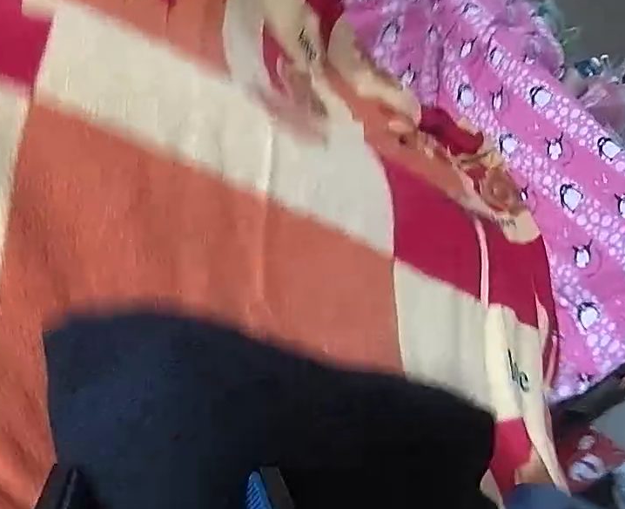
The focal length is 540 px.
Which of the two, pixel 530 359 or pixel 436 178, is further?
pixel 436 178

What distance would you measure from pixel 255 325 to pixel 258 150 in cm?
10.6

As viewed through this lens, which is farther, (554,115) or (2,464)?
(554,115)

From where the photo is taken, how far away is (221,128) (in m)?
0.292

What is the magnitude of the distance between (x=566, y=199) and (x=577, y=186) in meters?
0.037

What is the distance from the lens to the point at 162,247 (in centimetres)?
23.3

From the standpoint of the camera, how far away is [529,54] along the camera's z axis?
1115 mm

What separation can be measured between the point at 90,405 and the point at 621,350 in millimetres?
972

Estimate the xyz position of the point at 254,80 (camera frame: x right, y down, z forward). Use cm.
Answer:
(-6.2, -21.9, 64.8)

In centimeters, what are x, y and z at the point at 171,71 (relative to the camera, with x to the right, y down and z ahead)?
(-7.4, -10.6, 28.5)

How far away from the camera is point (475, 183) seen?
3.489 ft

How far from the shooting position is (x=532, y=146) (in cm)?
105.2

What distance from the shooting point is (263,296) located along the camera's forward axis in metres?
0.269

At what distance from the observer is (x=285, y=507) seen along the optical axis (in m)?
0.097

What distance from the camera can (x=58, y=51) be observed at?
0.763 ft

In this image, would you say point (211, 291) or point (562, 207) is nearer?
point (211, 291)

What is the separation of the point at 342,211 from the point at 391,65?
2.739 feet

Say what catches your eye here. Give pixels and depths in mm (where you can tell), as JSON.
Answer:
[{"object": "pink penguin-print cloth", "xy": [541, 132], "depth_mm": 1042}, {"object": "black pants", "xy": [238, 481]}]
